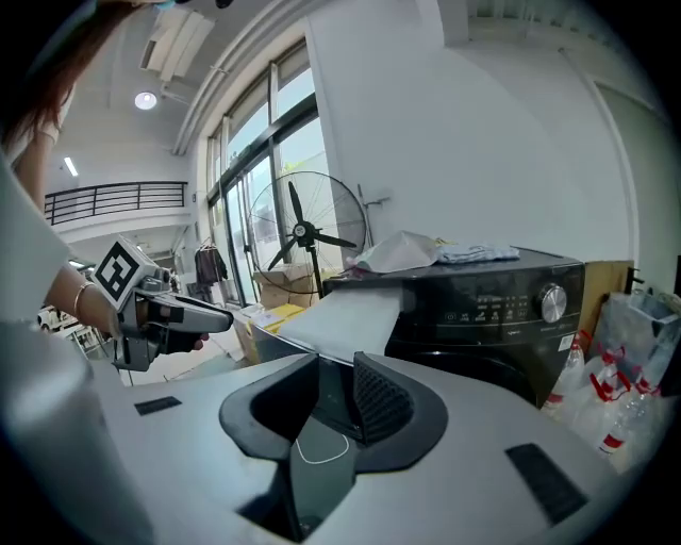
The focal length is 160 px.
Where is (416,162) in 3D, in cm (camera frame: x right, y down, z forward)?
(47.7, -67.8, 79.8)

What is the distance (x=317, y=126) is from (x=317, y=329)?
2.059m

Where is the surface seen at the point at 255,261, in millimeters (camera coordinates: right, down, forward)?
(-1247, -203, 2307)

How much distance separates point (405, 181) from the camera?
2.827ft

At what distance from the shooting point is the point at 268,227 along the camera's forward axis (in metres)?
2.050

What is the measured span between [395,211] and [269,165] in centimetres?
178.9

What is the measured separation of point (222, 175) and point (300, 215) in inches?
112.16

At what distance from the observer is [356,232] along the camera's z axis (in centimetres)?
96.1

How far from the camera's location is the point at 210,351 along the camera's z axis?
1534 mm

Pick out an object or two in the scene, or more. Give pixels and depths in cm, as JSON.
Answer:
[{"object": "drawer", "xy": [345, 318], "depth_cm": 27.6}]

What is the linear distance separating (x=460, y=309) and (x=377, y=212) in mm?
896

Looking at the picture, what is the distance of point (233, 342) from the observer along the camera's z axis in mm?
1700

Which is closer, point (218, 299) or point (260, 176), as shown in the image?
point (260, 176)

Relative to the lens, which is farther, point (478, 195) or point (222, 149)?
point (222, 149)

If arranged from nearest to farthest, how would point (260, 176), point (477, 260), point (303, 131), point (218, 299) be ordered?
point (477, 260) < point (303, 131) < point (260, 176) < point (218, 299)

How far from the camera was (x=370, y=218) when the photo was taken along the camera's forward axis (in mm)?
1034

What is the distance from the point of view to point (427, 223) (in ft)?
2.816

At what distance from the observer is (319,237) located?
3.200ft
